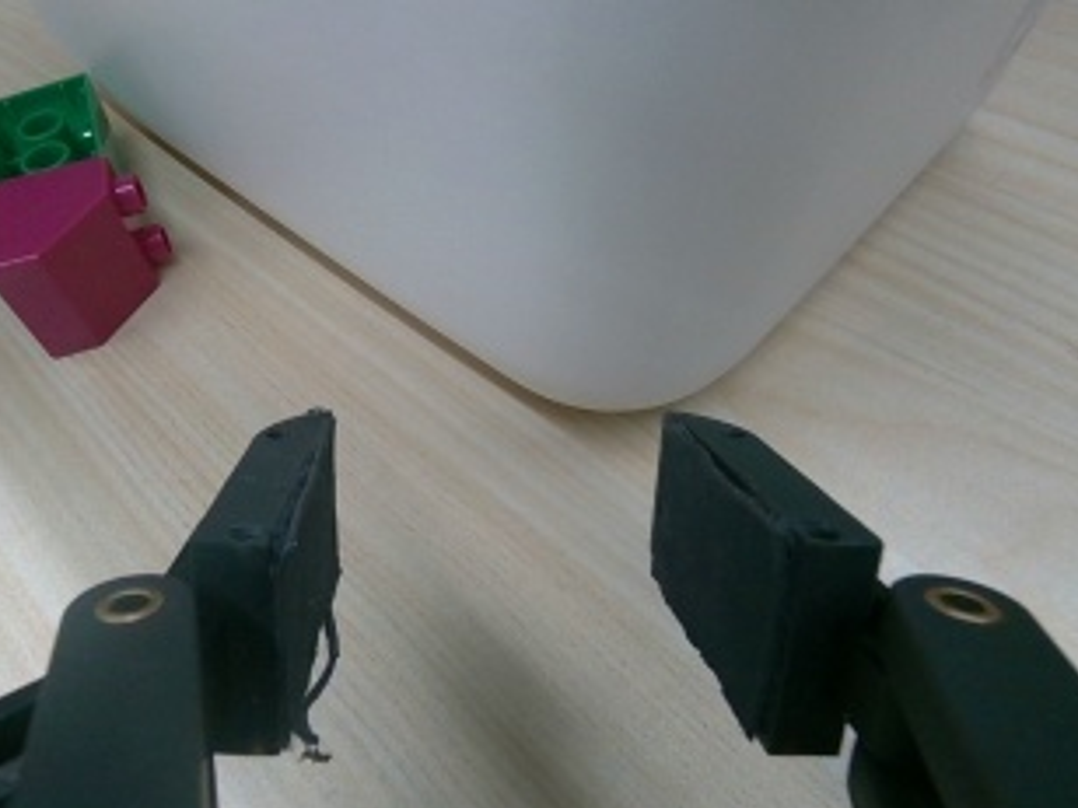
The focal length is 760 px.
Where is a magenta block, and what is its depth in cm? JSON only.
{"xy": [71, 260], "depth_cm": 17.4}
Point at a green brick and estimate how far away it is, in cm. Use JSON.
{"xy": [43, 127], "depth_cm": 21.4}
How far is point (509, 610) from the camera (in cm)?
14.4
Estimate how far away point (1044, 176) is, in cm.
19.0
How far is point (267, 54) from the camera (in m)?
0.14
